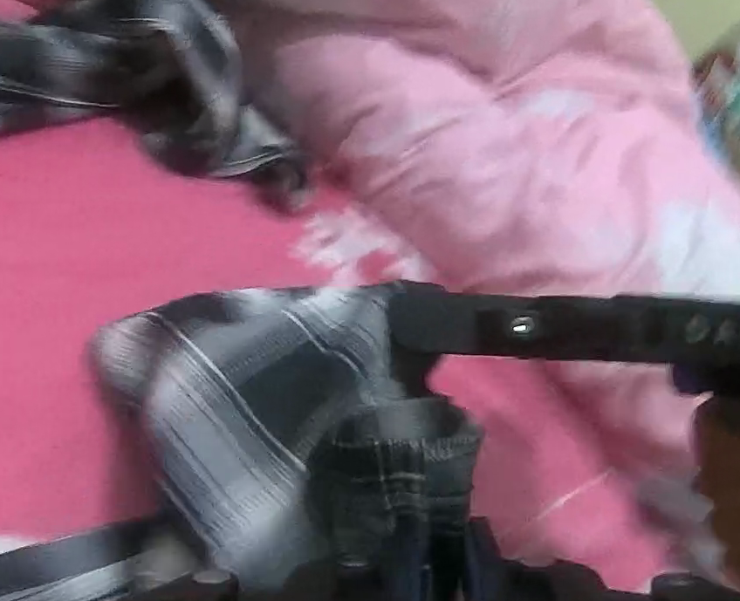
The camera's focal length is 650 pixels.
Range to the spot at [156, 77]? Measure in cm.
28.3 centimetres
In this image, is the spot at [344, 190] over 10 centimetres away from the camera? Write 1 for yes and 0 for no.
1
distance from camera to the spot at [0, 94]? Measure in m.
0.230 metres
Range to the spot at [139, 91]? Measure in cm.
28.6 centimetres
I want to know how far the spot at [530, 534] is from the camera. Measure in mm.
257 millimetres
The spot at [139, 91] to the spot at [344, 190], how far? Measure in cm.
12.1 centimetres
